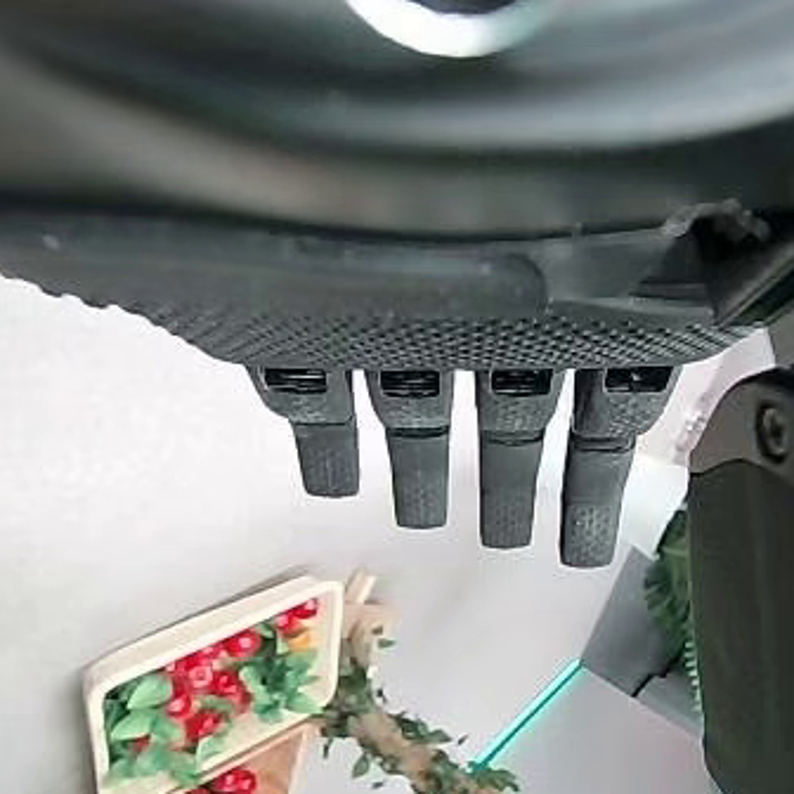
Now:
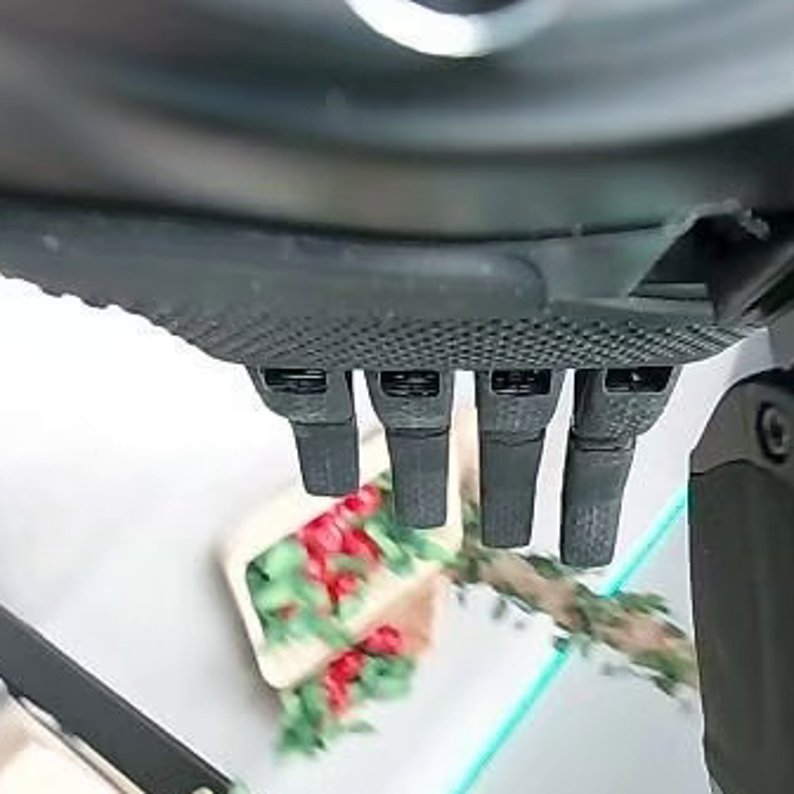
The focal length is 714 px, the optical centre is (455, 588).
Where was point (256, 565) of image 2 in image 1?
[117, 696]
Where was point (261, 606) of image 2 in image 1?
[113, 736]
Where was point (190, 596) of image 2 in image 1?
[43, 719]
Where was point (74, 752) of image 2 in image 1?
out of view
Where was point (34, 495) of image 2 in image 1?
out of view
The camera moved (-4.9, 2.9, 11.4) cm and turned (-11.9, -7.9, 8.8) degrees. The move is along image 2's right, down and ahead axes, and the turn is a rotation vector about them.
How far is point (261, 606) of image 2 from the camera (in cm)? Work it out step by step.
Same point in image 1: (113, 736)
Lens distortion: small
Corrected for the turn = (113, 736) rotated by (11.9, 7.9, -8.8) degrees = (248, 622)
Parallax in y = 622 − 606 = 16 px
Pixels from centre = 622 − 588 = 34 px
Depth = (focal length × move down − pixels from centre × move ahead) ÷ parallax = (714 × 2.9 − 34 × 11.4) ÷ 16 = (2070.6 − 387.6) ÷ 16 = 1683 ÷ 16 = 105.2 cm
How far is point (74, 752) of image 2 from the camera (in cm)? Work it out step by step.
Same point in image 1: out of view, so can't triangulate
Estimated depth ≈ 38.9 cm
